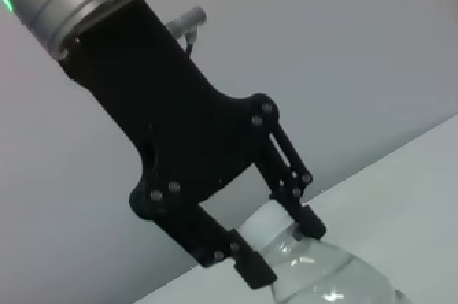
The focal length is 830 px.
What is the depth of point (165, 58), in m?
0.365
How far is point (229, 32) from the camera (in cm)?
80.5
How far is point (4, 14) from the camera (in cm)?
73.5
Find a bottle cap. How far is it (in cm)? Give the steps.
Position in the image: (269, 221)
Edges: (246, 240), (284, 210)
Size in pixels = sqrt((284 - 246)**2 + (240 - 210)**2) = 48 px
Actual size ~ 2.3 cm
Depth = focal length * actual size / size in pixels = 830 * 2.3 / 48 = 39.8 cm
